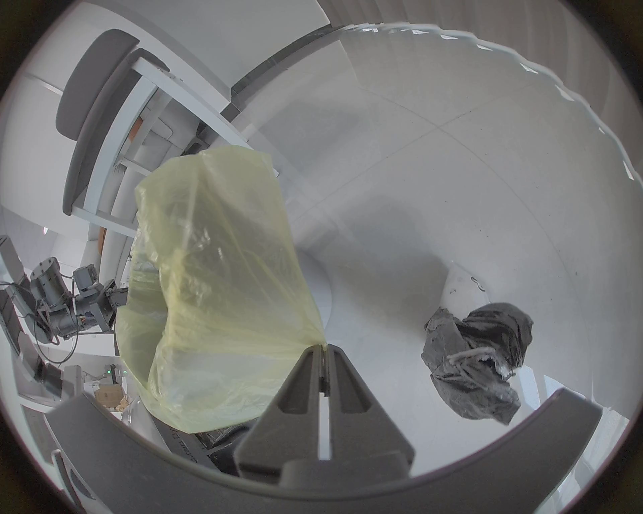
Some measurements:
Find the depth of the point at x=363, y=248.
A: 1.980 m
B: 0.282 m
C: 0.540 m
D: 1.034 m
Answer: B: 0.282 m
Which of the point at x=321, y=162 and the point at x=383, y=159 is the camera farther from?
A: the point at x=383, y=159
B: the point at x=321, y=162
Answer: B: the point at x=321, y=162
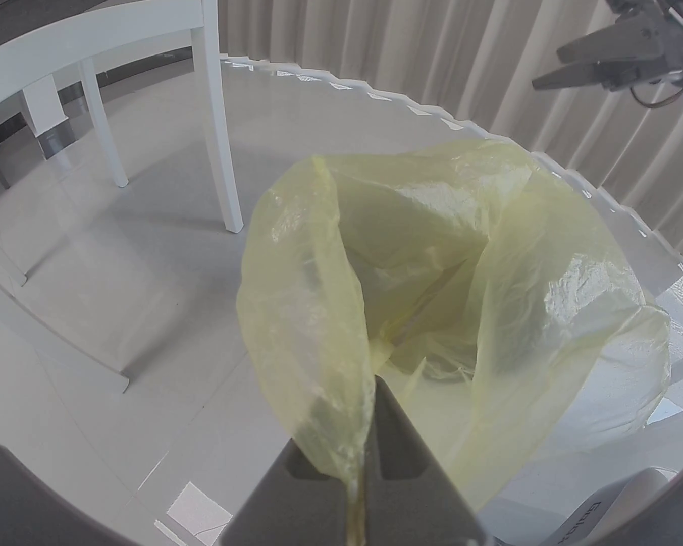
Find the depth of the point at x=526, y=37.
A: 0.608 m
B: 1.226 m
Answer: A: 0.608 m
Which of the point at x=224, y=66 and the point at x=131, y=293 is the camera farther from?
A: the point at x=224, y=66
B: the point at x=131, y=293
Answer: A: the point at x=224, y=66
